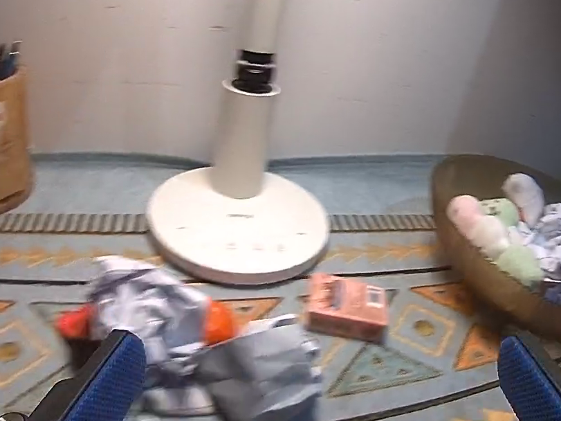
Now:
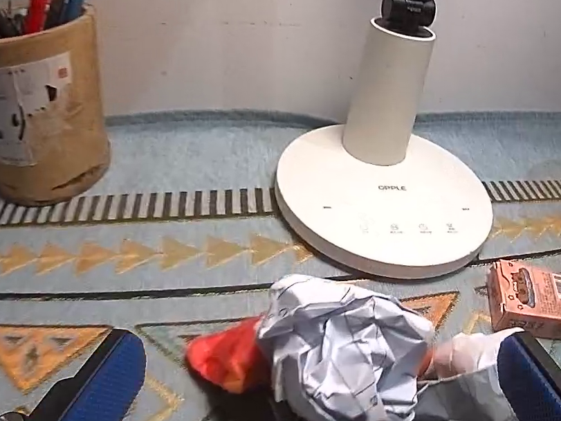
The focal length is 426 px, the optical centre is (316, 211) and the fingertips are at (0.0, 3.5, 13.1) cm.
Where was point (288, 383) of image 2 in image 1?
[100, 326]
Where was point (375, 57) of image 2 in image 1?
[228, 110]
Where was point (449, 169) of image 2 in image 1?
[297, 202]
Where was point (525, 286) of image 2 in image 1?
[334, 293]
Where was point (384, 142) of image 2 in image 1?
[237, 180]
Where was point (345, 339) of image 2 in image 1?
[135, 296]
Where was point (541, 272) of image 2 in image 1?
[358, 284]
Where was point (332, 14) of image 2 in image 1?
[207, 76]
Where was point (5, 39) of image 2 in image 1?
out of view
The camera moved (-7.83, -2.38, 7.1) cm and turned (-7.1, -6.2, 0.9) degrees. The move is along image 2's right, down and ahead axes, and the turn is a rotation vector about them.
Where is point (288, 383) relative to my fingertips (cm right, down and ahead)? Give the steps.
In image 1: (100, 326)
Lens distortion: too large to triangulate
Estimated depth ~ 13.7 cm
Right of the camera ~ -1.0 cm
Down from the camera ~ 5.9 cm
Offset = (right, down, depth) - fingertips = (-1.0, 5.9, 13.7) - (0.0, 3.5, 13.1) = (-1.0, 2.4, 0.6) cm
Between the fingers? no
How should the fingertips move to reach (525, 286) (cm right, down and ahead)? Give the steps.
In image 1: (334, 293)
Lens distortion: too large to triangulate
Estimated depth ~ 23.1 cm
Right of the camera ~ 12.5 cm
Down from the camera ~ 4.5 cm
Offset = (right, down, depth) - fingertips = (12.5, 4.5, 23.1) - (0.0, 3.5, 13.1) = (12.5, 1.0, 10.0) cm
Between the fingers? no
